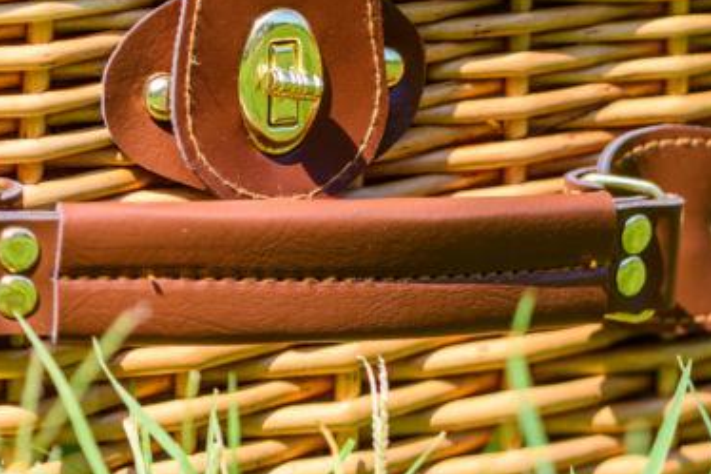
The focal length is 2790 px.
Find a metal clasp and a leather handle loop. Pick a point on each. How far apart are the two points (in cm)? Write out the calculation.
Metal clasp: at (280, 80), depth: about 55.8 cm
Leather handle loop: at (244, 252), depth: about 55.1 cm
Offset across the image: about 3.4 cm
Depth offset = 55.8 - 55.1 = 0.7 cm
Straight-line distance = sqrt(offset across the image^2 + depth offset^2) = sqrt(3.4^2 + 0.7^2) = 3.5 cm
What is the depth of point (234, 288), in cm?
55.4
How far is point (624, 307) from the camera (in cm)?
58.7
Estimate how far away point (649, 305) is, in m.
0.589
